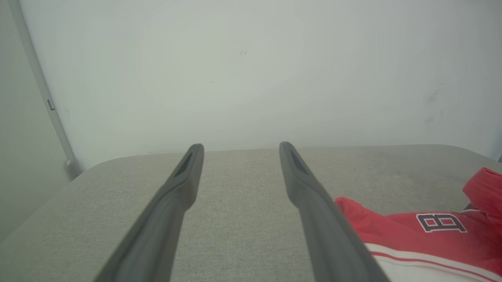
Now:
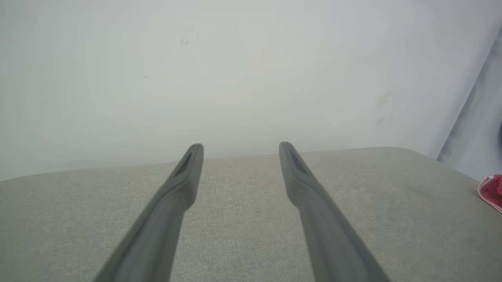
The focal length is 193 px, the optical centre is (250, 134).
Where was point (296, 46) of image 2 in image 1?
[340, 48]
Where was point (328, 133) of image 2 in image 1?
[372, 130]
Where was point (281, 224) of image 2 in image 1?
[330, 193]
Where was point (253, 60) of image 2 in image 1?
[300, 63]
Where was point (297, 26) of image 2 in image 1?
[341, 31]
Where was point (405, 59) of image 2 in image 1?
[454, 56]
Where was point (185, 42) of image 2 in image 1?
[244, 51]
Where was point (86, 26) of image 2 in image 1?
[170, 41]
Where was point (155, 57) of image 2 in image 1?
[220, 64]
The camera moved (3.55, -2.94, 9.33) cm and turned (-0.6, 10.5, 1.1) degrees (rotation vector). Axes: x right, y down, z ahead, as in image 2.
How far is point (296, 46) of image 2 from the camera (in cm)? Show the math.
Match in image 1: (340, 48)
Lens distortion: small
Corrected for the turn = (340, 48) rotated by (0.6, -10.5, -1.1) degrees = (299, 50)
Disparity in y = 50 - 46 = 4 px, too small to triangulate
Estimated depth ≈ 57.9 cm
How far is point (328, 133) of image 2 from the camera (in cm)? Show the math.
Match in image 1: (372, 130)
Lens distortion: small
Corrected for the turn = (372, 130) rotated by (0.6, -10.5, -1.1) degrees = (327, 127)
Disparity in y = 127 - 133 = -6 px, too small to triangulate
Estimated depth ≈ 74.3 cm
